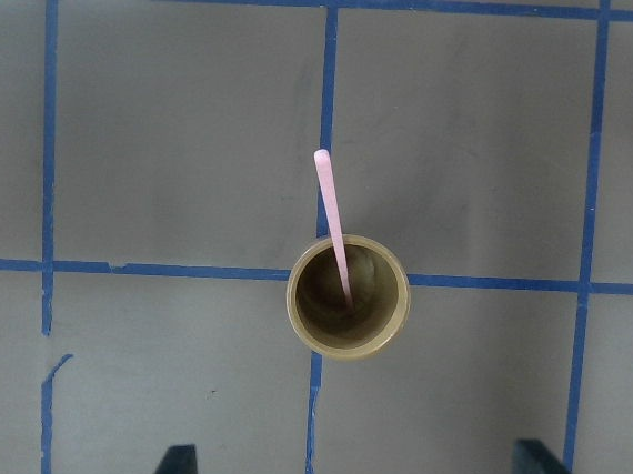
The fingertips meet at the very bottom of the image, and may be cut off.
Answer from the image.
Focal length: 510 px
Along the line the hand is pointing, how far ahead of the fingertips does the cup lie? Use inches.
about 9.1 inches
